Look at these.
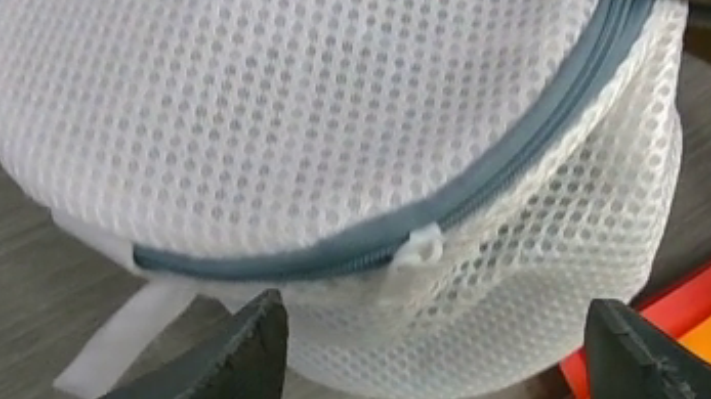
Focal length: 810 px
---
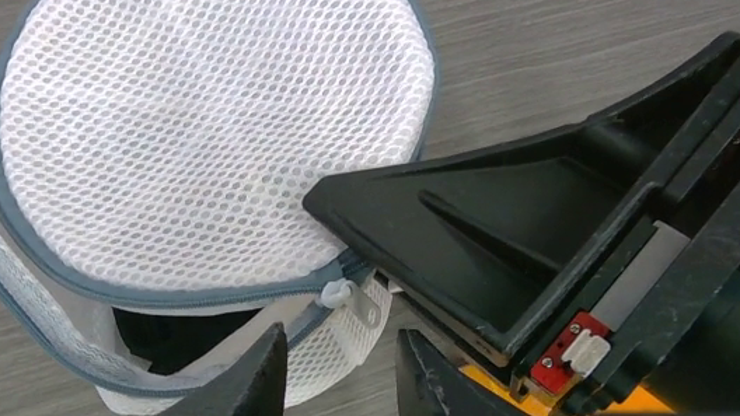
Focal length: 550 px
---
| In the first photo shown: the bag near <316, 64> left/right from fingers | Left by 2.8 centimeters |
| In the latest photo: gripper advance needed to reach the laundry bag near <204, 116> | 6.9 centimeters |
